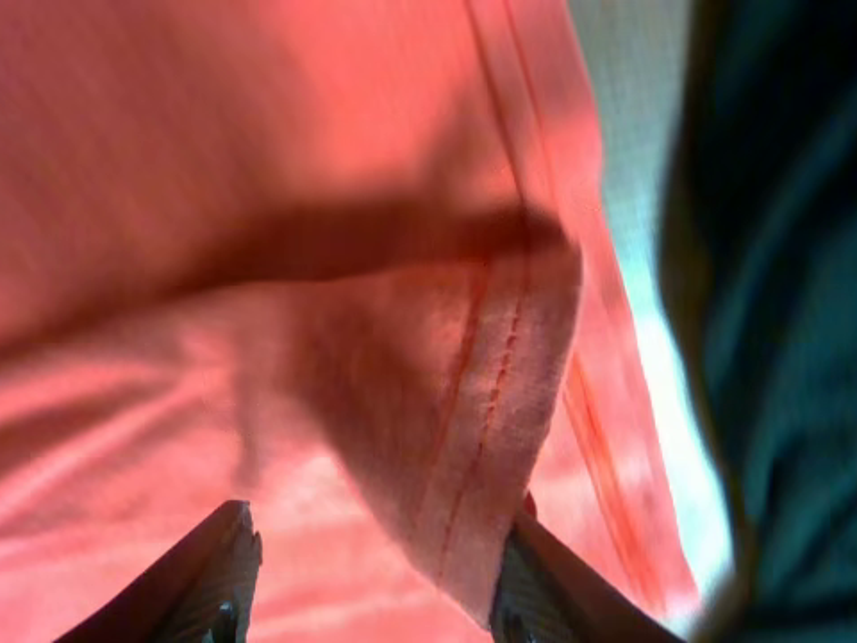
To get the black garment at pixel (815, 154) straight ahead of the gripper, up or down in its camera view? Answer: Go up.
Which way should I jog the tool to line it up with the black garment, left or right? Answer: From what I can see, right.
How deep is the black garment relative to the fingertips, in the gripper's pointing direction? Answer: Roughly 0.021 m.
